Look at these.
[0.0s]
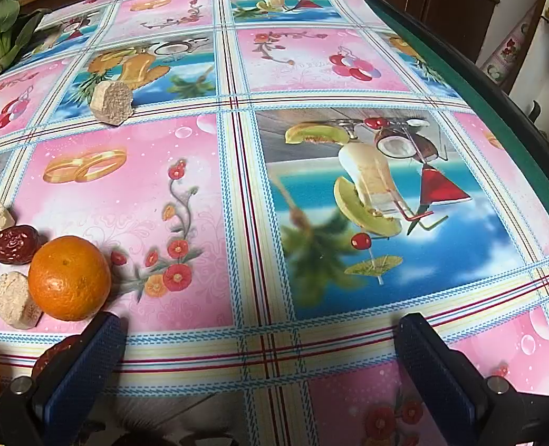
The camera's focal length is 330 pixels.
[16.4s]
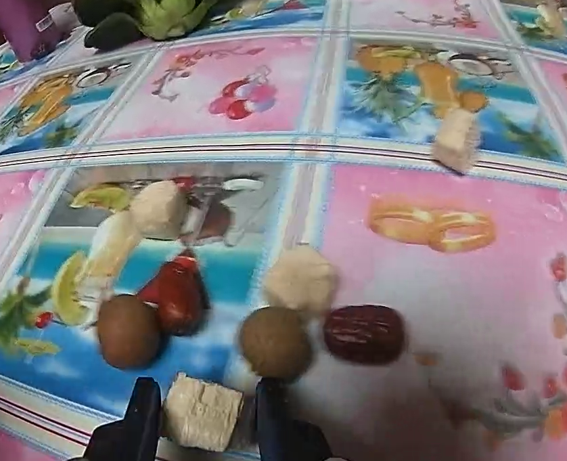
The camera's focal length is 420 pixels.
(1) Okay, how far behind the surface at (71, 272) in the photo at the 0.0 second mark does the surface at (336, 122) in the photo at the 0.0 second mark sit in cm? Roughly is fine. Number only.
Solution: 9
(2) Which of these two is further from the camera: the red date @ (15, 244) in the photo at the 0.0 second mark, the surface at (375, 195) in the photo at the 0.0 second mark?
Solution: surface at (375, 195) in the photo at the 0.0 second mark
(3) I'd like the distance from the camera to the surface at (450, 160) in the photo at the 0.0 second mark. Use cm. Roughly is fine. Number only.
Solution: 17
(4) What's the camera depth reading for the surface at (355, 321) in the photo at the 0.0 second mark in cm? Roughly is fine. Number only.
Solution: 11
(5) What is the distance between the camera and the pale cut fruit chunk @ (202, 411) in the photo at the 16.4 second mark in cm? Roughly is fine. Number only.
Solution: 10
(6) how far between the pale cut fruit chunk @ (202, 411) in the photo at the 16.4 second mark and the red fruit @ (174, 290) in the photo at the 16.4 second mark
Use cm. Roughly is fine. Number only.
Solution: 5
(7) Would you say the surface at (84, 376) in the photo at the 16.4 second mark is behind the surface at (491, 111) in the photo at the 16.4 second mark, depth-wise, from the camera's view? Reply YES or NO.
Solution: NO
